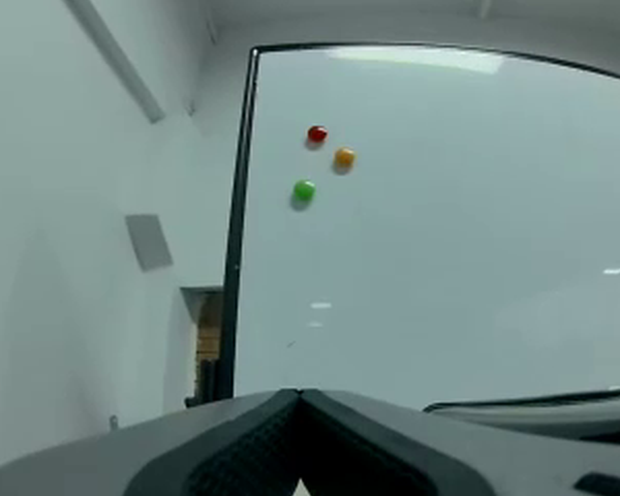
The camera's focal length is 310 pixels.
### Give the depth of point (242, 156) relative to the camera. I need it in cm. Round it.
Point (242, 156) sits about 45cm away.

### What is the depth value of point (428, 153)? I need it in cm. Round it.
I'd say 43cm.

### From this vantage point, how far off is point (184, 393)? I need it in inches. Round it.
42in, roughly.

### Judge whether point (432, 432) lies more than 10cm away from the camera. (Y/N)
N

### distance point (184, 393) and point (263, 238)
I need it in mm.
Close to 972mm.

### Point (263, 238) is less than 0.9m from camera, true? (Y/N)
Y

